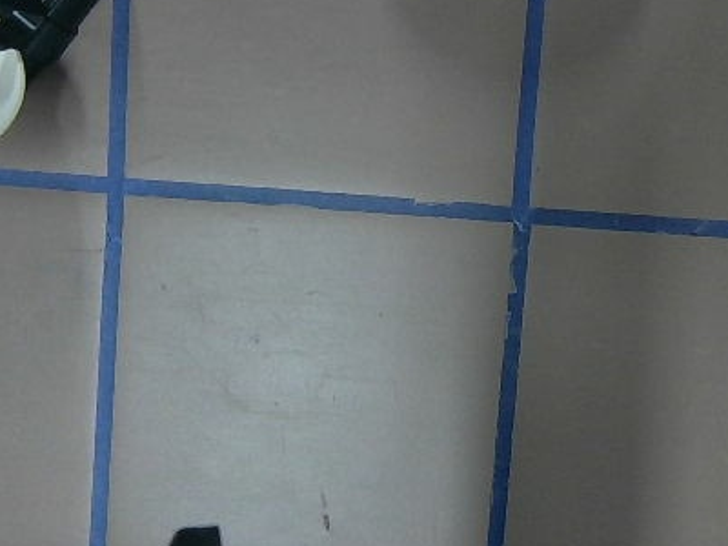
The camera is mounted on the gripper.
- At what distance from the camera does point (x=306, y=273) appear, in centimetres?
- Approx. 50.3 cm
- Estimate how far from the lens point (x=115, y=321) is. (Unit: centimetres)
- Approx. 51.5 cm
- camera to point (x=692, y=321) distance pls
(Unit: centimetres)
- Approx. 48.9 cm
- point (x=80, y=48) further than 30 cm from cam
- Yes
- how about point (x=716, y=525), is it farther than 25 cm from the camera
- Yes
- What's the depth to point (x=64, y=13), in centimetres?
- Approx. 48.1 cm
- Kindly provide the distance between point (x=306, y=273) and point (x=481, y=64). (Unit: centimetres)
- Approx. 15.9 cm
